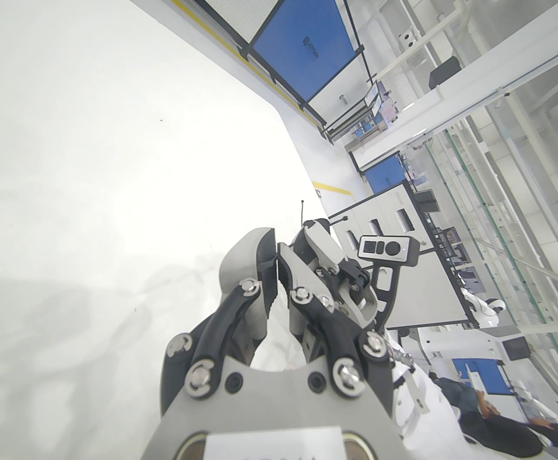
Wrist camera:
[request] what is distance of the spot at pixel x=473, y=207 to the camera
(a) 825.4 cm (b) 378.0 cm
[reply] b
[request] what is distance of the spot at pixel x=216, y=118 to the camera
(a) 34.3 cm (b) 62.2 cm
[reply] a
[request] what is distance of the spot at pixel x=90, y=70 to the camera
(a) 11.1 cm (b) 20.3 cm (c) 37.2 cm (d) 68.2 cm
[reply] b
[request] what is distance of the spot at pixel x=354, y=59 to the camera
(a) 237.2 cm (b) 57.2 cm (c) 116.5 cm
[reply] a
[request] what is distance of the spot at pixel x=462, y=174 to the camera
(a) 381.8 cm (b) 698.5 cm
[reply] a
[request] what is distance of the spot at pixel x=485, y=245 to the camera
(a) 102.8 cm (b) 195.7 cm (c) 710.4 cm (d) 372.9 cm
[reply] d
